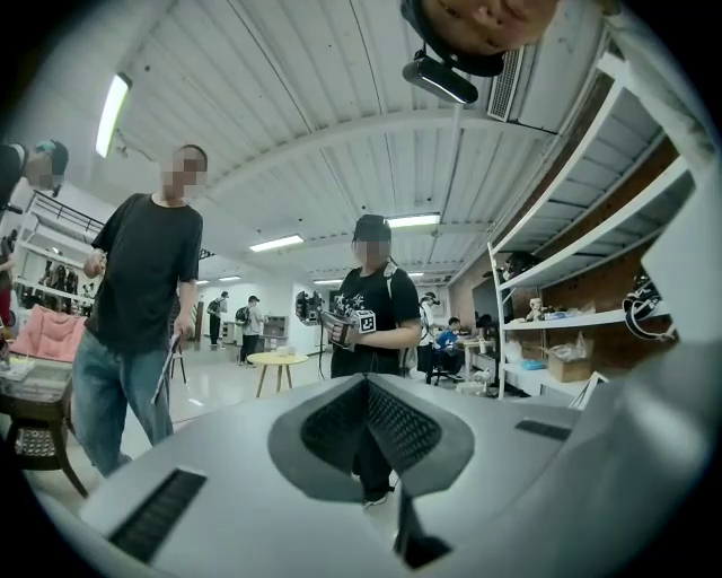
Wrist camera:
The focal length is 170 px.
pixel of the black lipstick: not in this picture
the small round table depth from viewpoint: 1.4 meters
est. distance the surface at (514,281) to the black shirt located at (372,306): 1.5 meters
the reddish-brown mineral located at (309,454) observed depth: reddish-brown mineral not found
